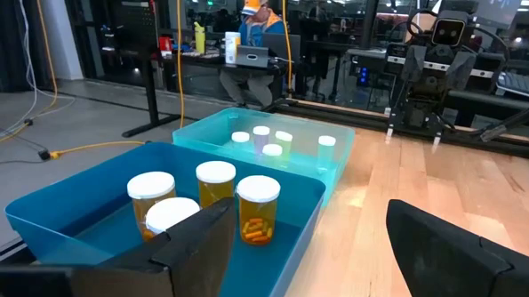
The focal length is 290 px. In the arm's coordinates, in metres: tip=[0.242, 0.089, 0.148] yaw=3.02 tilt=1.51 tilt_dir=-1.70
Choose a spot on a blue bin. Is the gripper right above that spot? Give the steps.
Blue bin: at (72, 219)
Spot straight below the gripper: below the image
Offset right in the image ≈ -0.234 m
Offset up in the image ≈ 0.170 m
Image right, in the arm's axes = (cos(yaw), sin(yaw)) = (cos(3.02), sin(3.02)) = (-0.993, 0.121)
Image up, in the arm's axes = (-sin(yaw), cos(yaw)) = (-0.121, -0.993)
Move = offset right · image right + offset up · image up = -0.234 · (-0.993, 0.121) + 0.170 · (-0.121, -0.993) = (0.212, -0.197) m
Goal = tip + move = (0.242, 0.089) + (0.212, -0.197) = (0.454, -0.108) m
Length of the move = √(0.212² + (-0.197)²) = 0.289 m
Lined up (within 0.02 m)? 0.289 ≥ 0.02, so no
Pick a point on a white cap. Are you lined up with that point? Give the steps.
White cap: at (151, 185)
Spot straight below the gripper: below the image
Offset right in the image ≈ -0.143 m
Offset up in the image ≈ 0.170 m
Image right, in the arm's axes = (cos(yaw), sin(yaw)) = (cos(3.02), sin(3.02)) = (-0.993, 0.121)
Image up, in the arm's axes = (-sin(yaw), cos(yaw)) = (-0.121, -0.993)
Move = offset right · image right + offset up · image up = -0.143 · (-0.993, 0.121) + 0.170 · (-0.121, -0.993) = (0.121, -0.186) m
Goal = tip + move = (0.242, 0.089) + (0.121, -0.186) = (0.363, -0.097) m
Length of the move = √(0.121² + (-0.186)²) = 0.222 m
Lined up (within 0.02 m)? 0.222 ≥ 0.02, so no
